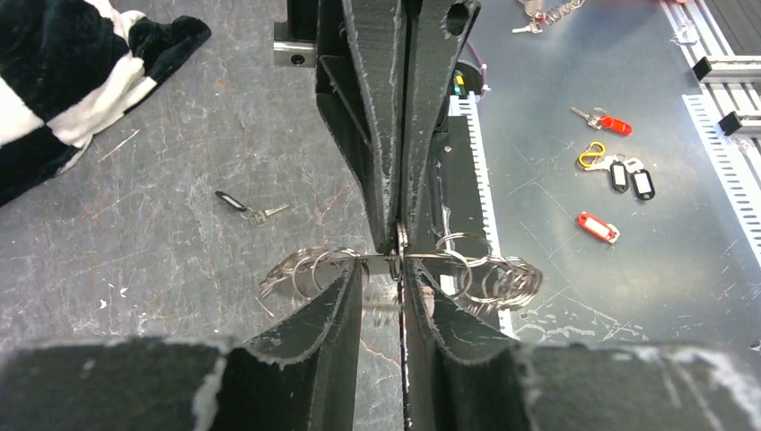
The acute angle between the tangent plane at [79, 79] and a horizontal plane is 79°.
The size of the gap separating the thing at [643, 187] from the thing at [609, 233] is 6.7 centimetres.
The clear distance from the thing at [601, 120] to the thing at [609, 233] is 15.4 centimetres.
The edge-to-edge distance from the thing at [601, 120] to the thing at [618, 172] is 5.4 centimetres.
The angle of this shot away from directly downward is 26°.
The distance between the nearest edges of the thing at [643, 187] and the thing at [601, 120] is 6.8 centimetres.
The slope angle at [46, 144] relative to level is 82°.
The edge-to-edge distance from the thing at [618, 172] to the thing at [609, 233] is 5.9 centimetres.
